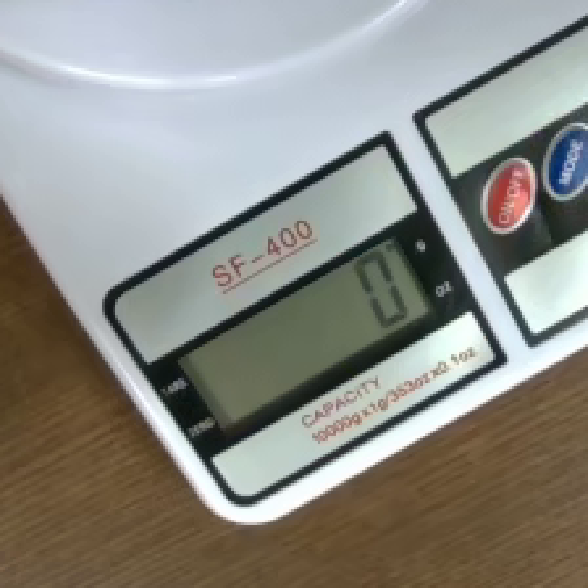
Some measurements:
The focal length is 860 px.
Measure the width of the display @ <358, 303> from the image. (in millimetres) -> 17
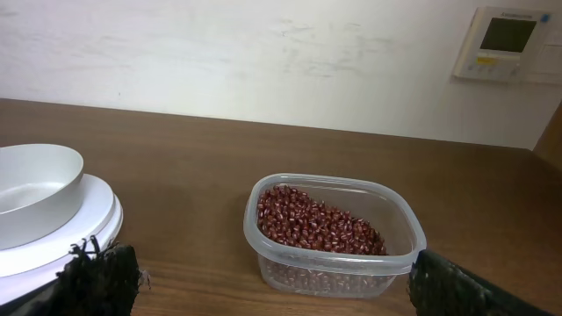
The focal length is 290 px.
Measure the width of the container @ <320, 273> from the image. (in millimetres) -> 156
